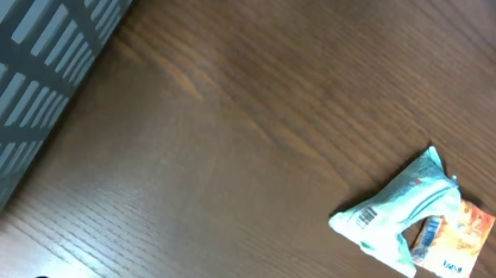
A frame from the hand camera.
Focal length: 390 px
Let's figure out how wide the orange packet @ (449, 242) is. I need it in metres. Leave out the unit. 0.056
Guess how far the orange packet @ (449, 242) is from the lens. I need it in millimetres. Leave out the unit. 357
